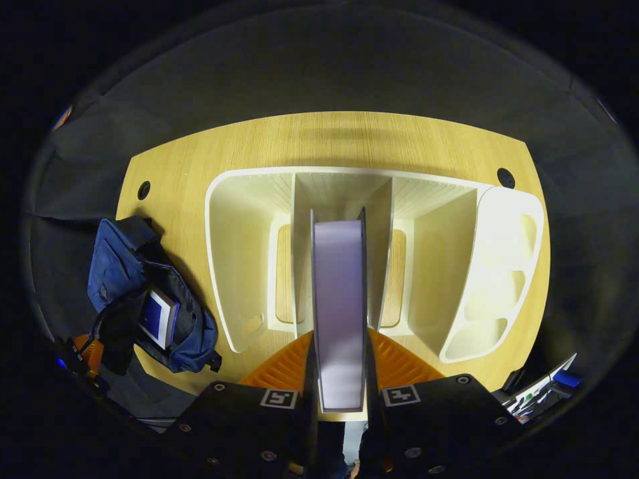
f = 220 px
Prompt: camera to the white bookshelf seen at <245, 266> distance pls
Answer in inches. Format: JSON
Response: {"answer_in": 10.6}

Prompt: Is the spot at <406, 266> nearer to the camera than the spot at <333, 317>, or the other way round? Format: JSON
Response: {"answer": "spot at <333, 317>"}

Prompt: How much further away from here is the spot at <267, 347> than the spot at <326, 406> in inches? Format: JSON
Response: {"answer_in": 9.0}

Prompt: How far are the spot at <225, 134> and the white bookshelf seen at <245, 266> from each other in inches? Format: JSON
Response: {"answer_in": 13.3}

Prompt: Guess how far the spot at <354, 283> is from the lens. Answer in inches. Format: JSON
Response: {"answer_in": 5.0}

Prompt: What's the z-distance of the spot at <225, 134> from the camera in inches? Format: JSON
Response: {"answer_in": 15.1}

